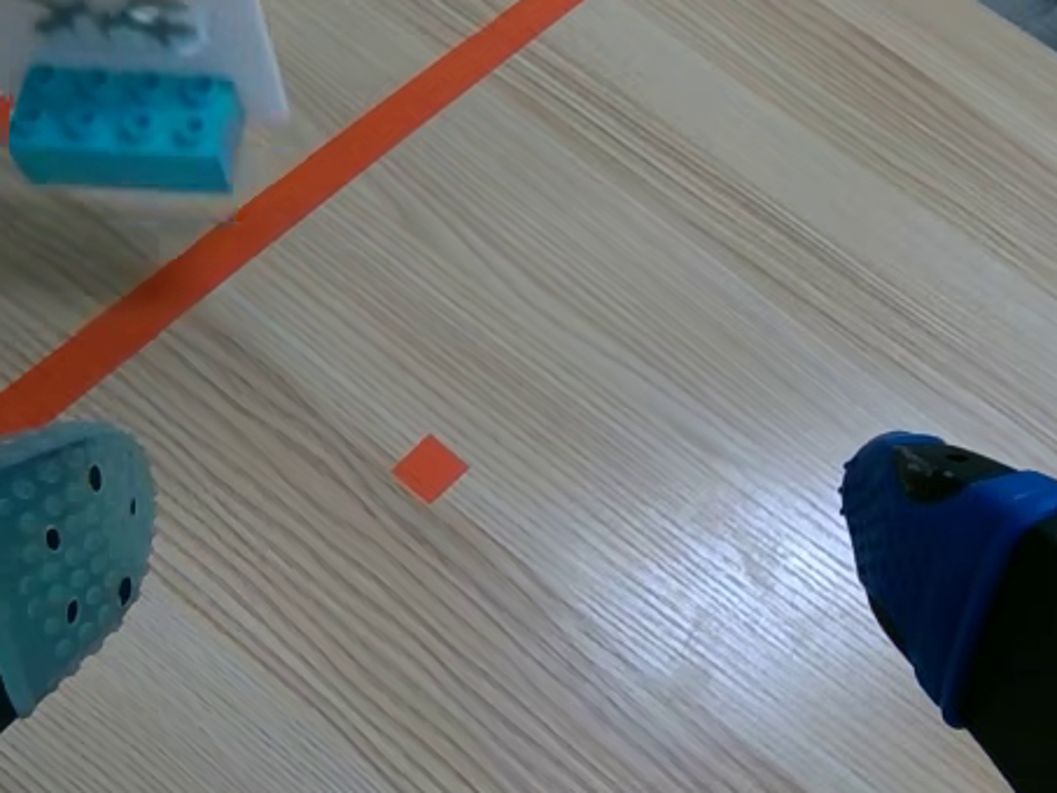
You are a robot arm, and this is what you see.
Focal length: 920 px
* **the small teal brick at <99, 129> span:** 6.0 cm
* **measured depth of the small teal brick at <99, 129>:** 25.2 cm
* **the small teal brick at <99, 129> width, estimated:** 3.3 cm
